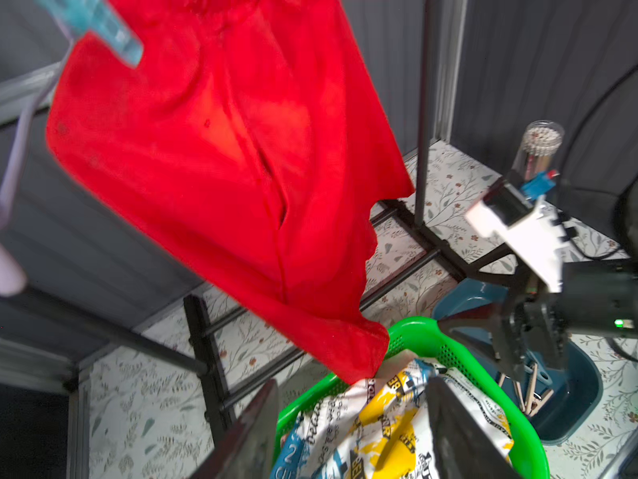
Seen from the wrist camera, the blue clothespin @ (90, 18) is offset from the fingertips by 122 mm left.
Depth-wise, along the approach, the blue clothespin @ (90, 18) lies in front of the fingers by 93 mm.
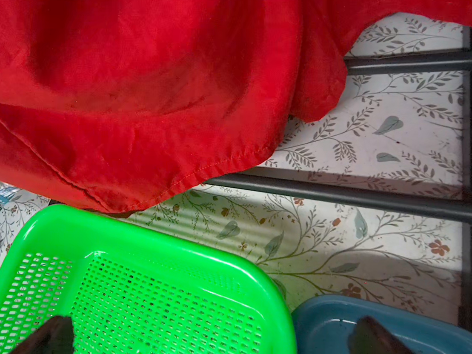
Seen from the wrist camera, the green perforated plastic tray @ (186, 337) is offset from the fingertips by 36 mm left.
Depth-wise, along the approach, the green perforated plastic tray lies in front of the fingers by 158 mm.
